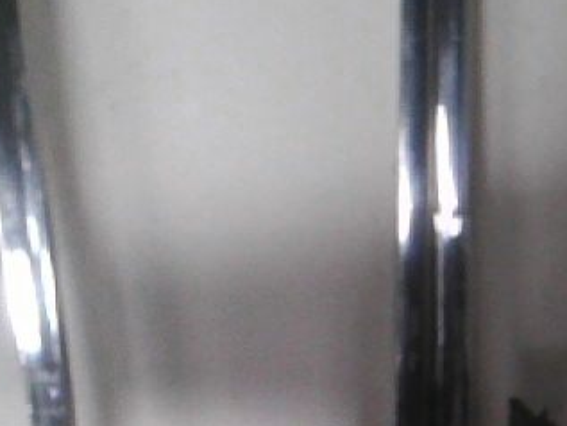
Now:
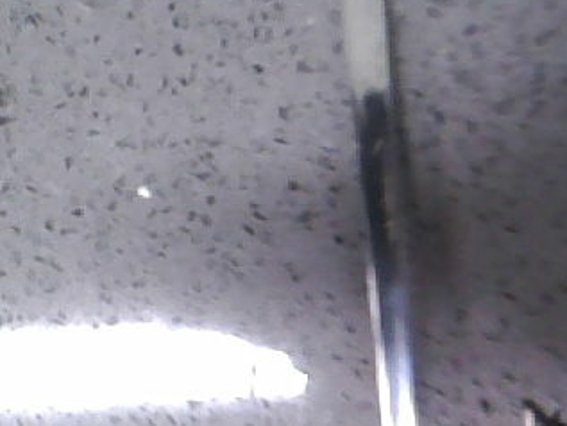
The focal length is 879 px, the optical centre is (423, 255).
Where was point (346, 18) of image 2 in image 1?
out of view
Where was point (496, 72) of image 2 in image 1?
out of view
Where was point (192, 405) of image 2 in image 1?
out of view
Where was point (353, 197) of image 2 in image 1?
out of view
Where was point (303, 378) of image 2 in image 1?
out of view
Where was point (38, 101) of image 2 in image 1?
out of view
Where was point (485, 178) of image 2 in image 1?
out of view
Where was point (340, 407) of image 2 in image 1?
out of view
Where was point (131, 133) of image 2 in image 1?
out of view
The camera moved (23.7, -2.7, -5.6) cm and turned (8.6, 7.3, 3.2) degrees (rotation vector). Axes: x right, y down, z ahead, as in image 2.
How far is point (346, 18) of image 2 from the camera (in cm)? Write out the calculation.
Match in image 1: out of view, so can't triangulate
Estimated depth ≈ 18.1 cm
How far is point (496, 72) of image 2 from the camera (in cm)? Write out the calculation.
Match in image 1: out of view, so can't triangulate
Estimated depth ≈ 18.5 cm
